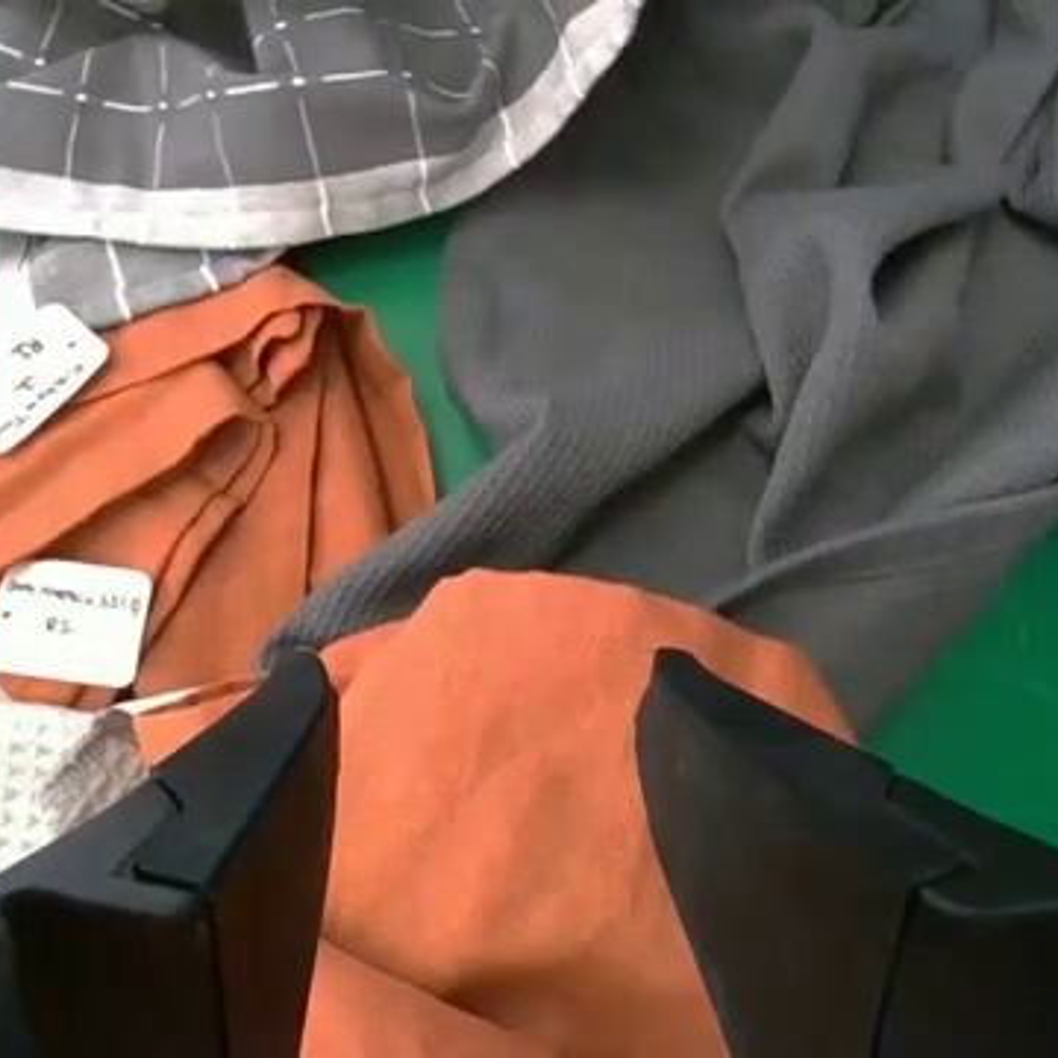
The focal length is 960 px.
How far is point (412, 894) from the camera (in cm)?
18.7
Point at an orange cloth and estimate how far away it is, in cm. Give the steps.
Location: (221, 471)
Opposite edges: (81, 396), (206, 681)
Span in the image = √((206 - 81)² + (681 - 396)²) = 311 px
Actual span ≈ 10.1 cm
Depth = focal length × actual span / span in the image = 960 × 10.1 / 311 = 31.2 cm
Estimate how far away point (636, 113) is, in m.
0.333
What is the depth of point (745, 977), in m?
0.080
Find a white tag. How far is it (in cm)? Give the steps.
Location: (66, 621)
Opposite edges: (54, 677), (71, 563)
Span in the image = √((71 - 54)² + (677 - 563)²) = 115 px
Actual span ≈ 3.4 cm
Depth = focal length × actual span / span in the image = 960 × 3.4 / 115 = 28.4 cm
